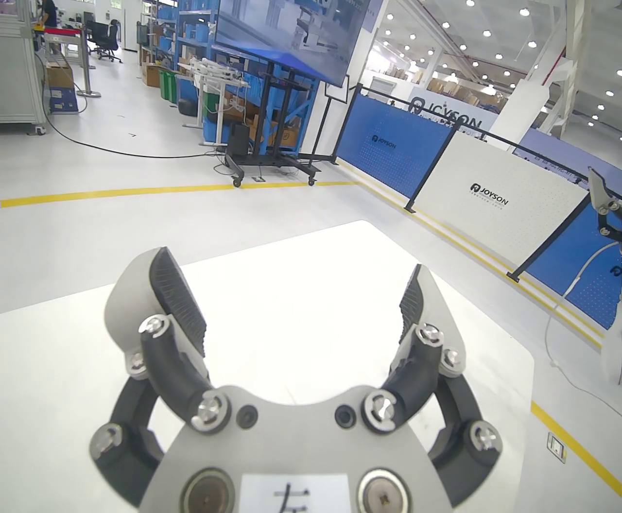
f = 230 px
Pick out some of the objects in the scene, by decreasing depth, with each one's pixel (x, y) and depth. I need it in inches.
blue plastic bin: [165, 44], 174.9 in
black office chair: [106, 44], 174.2 in
cardboard box: [150, 72], 170.2 in
green bin: [167, 83], 154.1 in
blue plastic bin: [202, 30], 136.9 in
green bin: [211, 100], 119.5 in
cardboard box: [289, 138], 118.9 in
blue partition panel: [393, 145], 113.1 in
cardboard box: [234, 105], 112.8 in
white metal stand: [212, 76], 100.2 in
black rolling tv stand: [237, 155], 93.9 in
white partition panel: [507, 204], 86.0 in
large flat screen: [314, 38], 78.8 in

